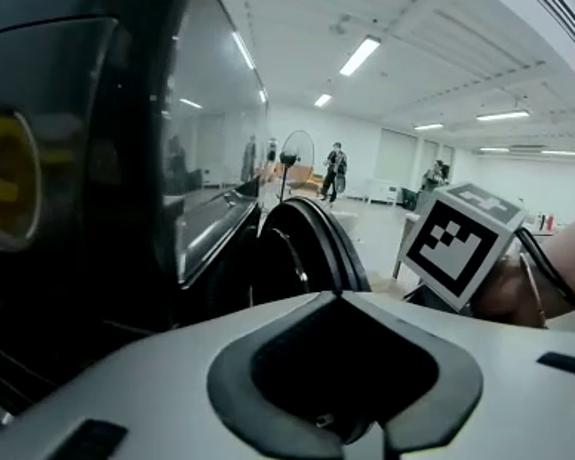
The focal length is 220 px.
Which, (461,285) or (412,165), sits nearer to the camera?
(461,285)

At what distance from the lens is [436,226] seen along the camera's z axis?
156 millimetres

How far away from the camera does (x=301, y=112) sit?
16.252 feet

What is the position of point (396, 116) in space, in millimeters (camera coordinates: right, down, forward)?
(2592, -2699, 4442)

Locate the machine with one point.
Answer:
(65, 169)

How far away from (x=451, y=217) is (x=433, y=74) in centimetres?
437.6

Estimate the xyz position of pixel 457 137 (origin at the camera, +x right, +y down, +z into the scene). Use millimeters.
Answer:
(4227, -2198, 4203)

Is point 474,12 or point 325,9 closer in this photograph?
point 474,12

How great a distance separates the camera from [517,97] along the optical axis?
7.167ft

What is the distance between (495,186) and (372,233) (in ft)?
14.165

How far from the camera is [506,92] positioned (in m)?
2.222

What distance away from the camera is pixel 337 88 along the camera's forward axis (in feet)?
14.194

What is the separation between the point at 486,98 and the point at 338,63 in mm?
3100

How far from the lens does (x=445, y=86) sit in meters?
2.969

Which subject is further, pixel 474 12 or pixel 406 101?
pixel 406 101

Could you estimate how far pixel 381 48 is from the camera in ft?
7.988

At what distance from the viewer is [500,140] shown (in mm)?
3768

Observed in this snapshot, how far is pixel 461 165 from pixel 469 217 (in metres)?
6.255
